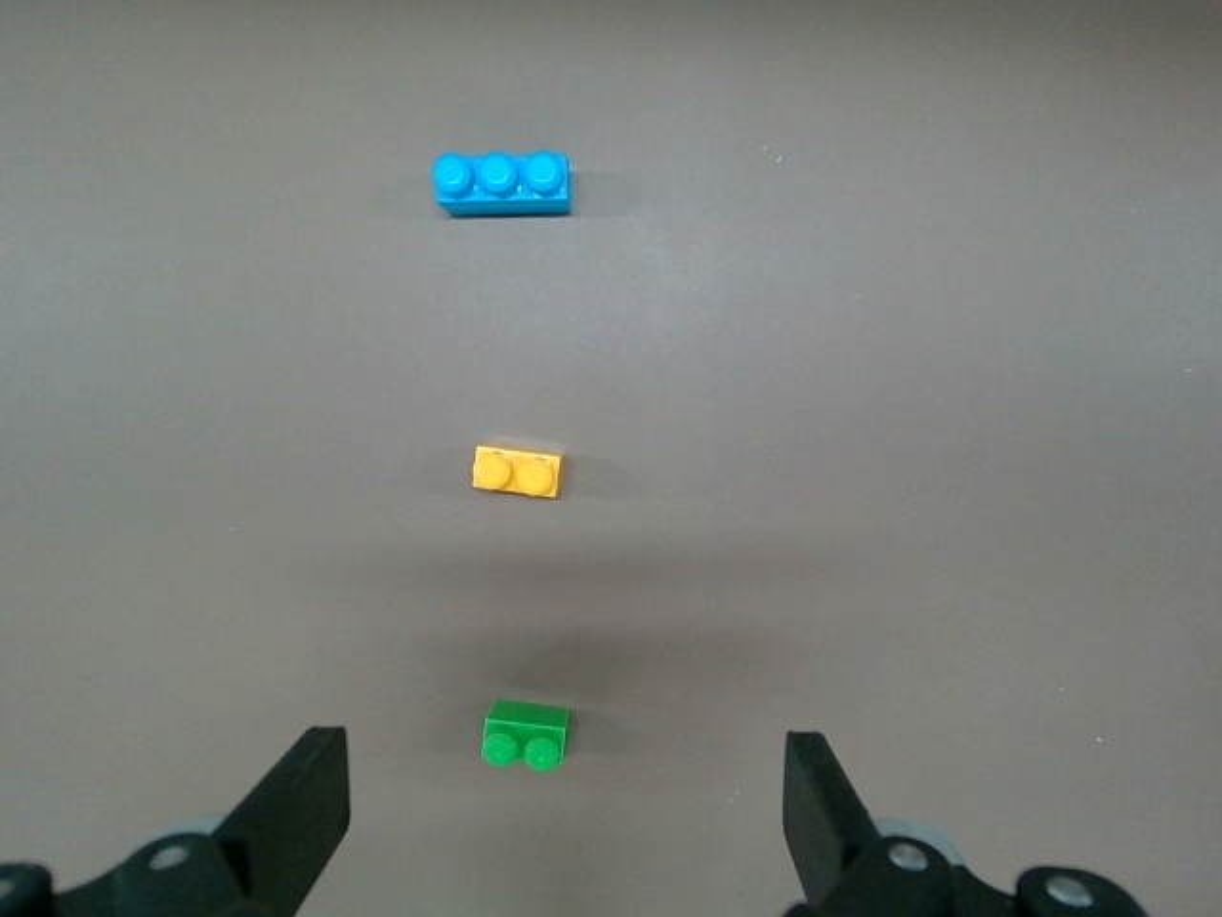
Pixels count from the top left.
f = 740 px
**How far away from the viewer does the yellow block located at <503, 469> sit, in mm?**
538

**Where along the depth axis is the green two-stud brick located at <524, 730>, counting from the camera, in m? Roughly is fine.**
0.57

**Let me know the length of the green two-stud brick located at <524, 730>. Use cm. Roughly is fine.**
6

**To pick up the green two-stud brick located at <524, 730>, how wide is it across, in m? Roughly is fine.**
0.04

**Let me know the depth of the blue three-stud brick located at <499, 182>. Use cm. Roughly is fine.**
52

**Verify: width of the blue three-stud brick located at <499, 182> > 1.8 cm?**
Yes.

